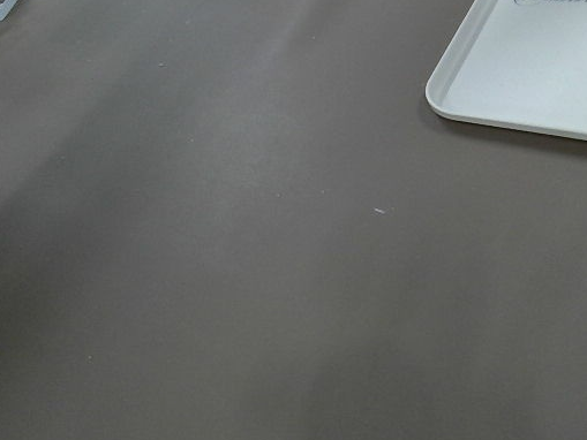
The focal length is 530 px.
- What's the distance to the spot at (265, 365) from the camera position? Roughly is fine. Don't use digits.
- thirty-five centimetres
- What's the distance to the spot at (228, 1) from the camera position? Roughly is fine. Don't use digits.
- sixty-five centimetres
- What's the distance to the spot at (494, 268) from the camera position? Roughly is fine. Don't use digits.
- thirty-three centimetres
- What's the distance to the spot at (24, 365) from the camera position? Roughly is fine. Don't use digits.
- forty-two centimetres
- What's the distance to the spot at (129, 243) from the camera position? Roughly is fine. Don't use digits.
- forty-six centimetres
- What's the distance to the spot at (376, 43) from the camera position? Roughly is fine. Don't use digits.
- fifty-one centimetres
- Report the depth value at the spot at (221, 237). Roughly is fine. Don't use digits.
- forty-three centimetres
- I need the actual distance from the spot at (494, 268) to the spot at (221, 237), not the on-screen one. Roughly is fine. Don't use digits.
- twenty-one centimetres
